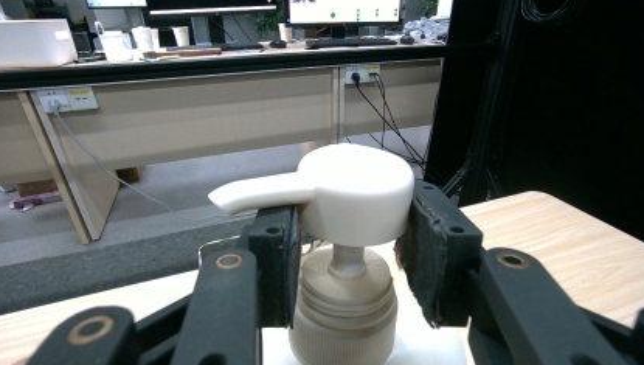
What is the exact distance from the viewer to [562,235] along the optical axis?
0.47m

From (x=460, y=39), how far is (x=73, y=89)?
1385 mm

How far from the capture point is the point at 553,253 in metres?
0.44

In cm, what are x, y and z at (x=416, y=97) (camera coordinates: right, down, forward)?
(48.7, -43.9, 173.0)

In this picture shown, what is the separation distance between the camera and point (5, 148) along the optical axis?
1236 mm

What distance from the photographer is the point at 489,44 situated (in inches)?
45.94

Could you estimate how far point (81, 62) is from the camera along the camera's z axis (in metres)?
1.24

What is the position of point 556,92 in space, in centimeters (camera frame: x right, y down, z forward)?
(77.9, -29.9, 110.9)

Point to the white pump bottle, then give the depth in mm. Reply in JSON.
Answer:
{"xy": [351, 205], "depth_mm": 82}

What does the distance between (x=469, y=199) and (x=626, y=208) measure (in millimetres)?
523

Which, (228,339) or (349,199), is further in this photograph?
(349,199)

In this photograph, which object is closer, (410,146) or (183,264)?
(183,264)

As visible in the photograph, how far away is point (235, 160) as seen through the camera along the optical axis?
2.25 meters

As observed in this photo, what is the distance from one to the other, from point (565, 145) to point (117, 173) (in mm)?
2116

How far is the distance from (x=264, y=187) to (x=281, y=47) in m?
1.62

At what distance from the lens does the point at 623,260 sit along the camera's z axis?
0.43 m

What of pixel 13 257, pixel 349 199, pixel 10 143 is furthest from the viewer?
pixel 13 257

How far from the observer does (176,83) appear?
131.8 centimetres
